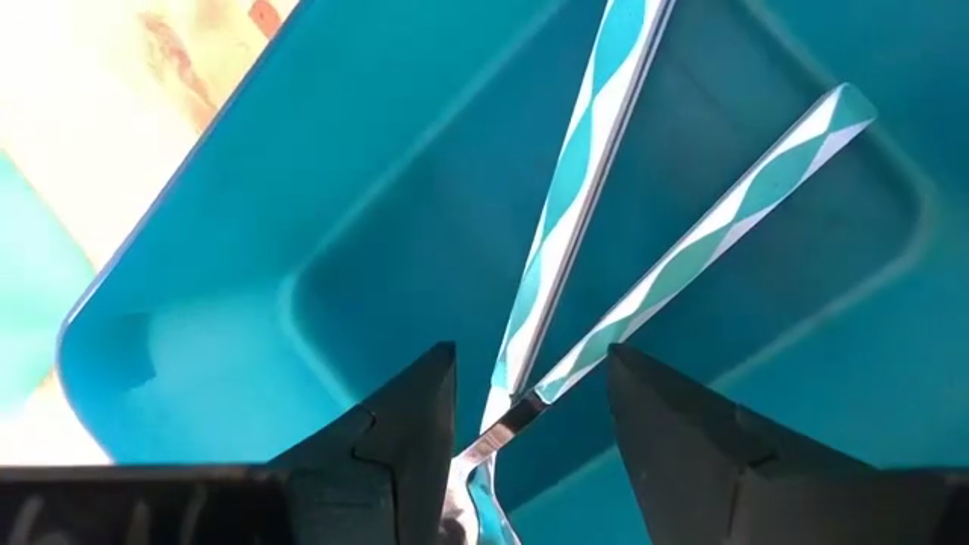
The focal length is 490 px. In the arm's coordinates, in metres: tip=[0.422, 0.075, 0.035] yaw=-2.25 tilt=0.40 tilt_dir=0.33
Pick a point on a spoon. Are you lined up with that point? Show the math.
Spoon: at (839, 115)
Where the gripper would land: (534, 362)
Offset right in the picture ≈ 0.061 m
Offset up in the picture ≈ 0.053 m
Picture right, in the arm's axes = (cos(yaw), sin(yaw)) = (cos(-2.25), sin(-2.25)) = (-0.628, -0.778)
Picture up, in the arm's axes = (-sin(yaw), cos(yaw)) = (0.778, -0.628)
Move = offset right × picture right + offset up × picture up = 0.061 × (-0.628, -0.778) + 0.053 × (0.778, -0.628) = (0.003, -0.081) m
Goal = tip + move = (0.422, 0.075) + (0.003, -0.081) = (0.425, -0.006) m
Distance to move = √(0.003² + (-0.081)²) = 0.081 m
Lined up (within 0.02 m)? 0.081 ≥ 0.02, so no
